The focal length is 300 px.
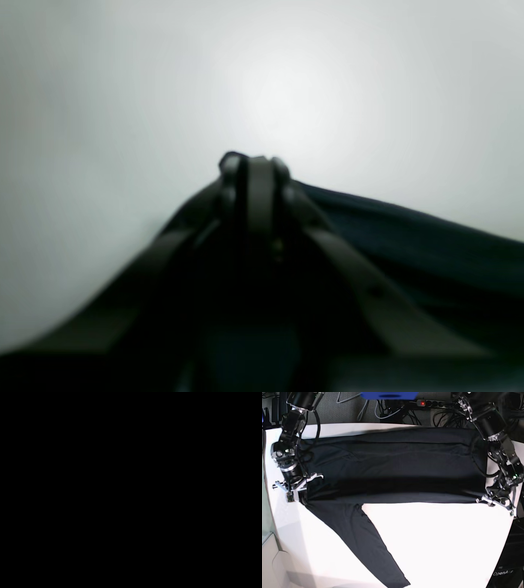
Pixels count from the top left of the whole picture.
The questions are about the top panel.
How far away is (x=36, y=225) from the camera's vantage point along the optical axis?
174 mm

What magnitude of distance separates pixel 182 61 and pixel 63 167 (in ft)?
0.34

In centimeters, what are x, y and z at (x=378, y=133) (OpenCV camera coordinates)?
(8.1, -4.4, 21.1)

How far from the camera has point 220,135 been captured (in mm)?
196

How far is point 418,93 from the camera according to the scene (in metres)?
0.22

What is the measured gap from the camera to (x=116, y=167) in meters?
0.18

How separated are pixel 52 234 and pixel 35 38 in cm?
12.9

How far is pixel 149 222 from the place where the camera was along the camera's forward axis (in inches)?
7.27

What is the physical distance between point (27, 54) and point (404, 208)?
265 mm

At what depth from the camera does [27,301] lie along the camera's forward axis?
0.17m

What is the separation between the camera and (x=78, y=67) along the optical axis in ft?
0.62

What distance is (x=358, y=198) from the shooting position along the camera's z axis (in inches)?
7.68

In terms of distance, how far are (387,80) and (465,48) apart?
6.9 cm

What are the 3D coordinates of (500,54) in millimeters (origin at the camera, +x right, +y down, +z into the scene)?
(180, -107, 229)

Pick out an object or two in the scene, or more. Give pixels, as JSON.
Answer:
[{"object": "cloth", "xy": [442, 244]}]
